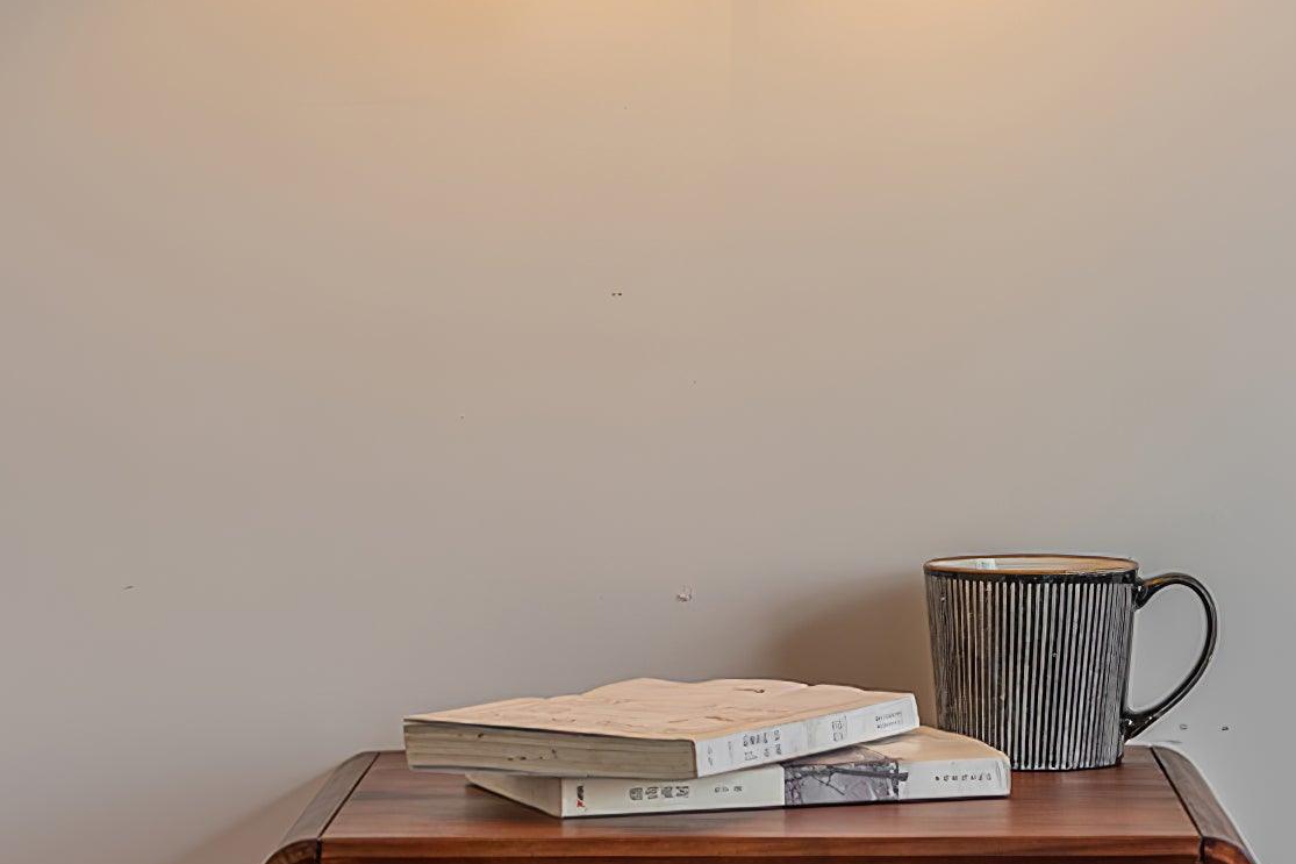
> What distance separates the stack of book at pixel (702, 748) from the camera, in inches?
48.6
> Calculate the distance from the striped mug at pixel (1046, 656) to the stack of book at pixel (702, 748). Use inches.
6.8
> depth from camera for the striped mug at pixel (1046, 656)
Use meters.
1.329
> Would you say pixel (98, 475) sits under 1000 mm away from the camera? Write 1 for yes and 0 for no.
0
